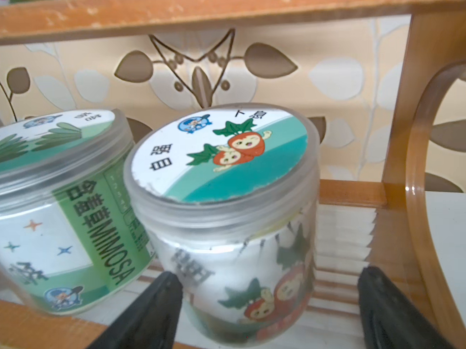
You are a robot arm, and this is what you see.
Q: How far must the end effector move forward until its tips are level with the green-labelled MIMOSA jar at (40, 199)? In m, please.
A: Around 0.021 metres forward.
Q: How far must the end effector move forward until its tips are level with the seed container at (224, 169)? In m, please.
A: Around 0.016 metres forward.
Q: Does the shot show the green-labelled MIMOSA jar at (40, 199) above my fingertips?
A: Yes.
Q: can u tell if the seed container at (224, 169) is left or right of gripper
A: Hmm, left.
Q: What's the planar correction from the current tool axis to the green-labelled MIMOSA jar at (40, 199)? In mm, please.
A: Shift 99 millimetres to the left and 23 millimetres up.
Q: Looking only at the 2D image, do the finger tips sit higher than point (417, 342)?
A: Yes.
